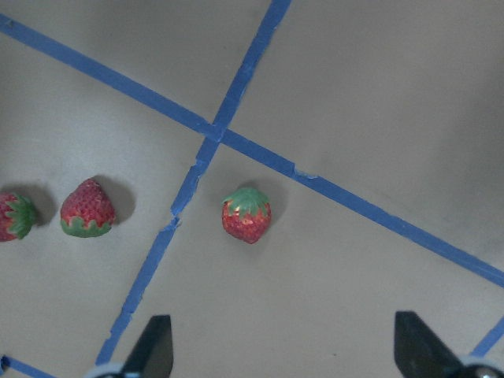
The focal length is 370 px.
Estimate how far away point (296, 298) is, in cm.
25.7
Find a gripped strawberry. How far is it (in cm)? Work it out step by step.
Location: (246, 209)
Edge pixels: (222, 201), (269, 225)
Size in the image = √((269 - 222)² + (225 - 201)²) = 53 px
Actual size ≈ 3.1 cm
Depth = focal length · actual size / size in the image = 370 · 3.1 / 53 = 21.6 cm
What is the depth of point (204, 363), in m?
0.275
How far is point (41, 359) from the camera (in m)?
0.278
